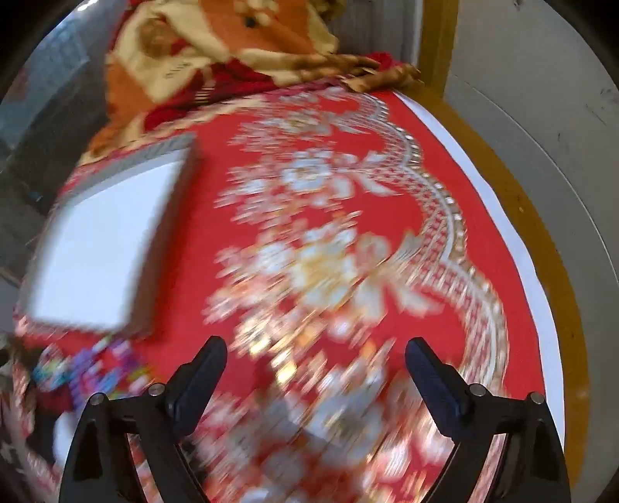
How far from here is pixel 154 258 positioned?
159 millimetres

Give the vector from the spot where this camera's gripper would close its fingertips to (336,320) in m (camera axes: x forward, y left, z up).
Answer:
(0.023, -0.015, 0.006)

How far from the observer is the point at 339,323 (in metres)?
0.151

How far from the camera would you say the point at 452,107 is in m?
0.288

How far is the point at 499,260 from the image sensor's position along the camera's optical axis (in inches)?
6.38

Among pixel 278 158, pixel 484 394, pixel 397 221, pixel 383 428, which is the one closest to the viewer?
pixel 484 394

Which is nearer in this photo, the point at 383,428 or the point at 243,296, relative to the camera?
the point at 383,428

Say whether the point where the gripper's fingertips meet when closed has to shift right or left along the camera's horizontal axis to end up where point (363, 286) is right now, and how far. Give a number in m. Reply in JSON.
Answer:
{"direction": "right", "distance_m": 0.034}

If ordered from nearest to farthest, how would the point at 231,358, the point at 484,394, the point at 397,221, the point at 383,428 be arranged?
the point at 484,394, the point at 383,428, the point at 231,358, the point at 397,221

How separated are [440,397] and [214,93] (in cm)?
48.5

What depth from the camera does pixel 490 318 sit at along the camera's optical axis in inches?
5.60

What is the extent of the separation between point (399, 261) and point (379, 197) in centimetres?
6.5

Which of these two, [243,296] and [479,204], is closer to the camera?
[243,296]

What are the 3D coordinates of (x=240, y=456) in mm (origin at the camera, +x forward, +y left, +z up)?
(115, 46, -117)

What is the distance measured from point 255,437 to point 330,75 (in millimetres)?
494

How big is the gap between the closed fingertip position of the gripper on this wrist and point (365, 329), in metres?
0.038

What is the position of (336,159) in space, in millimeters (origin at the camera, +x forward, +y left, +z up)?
(221, -24, 116)

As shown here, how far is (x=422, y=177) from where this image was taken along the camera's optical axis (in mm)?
205

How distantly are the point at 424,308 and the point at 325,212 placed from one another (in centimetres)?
10.7

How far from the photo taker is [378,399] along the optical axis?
12.8cm

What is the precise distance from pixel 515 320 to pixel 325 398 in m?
0.161

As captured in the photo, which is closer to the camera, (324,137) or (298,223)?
(298,223)

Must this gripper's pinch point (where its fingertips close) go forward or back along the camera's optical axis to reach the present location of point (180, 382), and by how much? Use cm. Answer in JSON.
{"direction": "back", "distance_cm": 5.7}

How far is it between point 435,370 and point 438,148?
0.857ft

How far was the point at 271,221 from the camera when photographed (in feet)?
0.625

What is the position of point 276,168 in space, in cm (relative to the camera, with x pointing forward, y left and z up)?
(22.0, 3.5, 10.6)

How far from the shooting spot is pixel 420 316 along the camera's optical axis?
14.9 cm
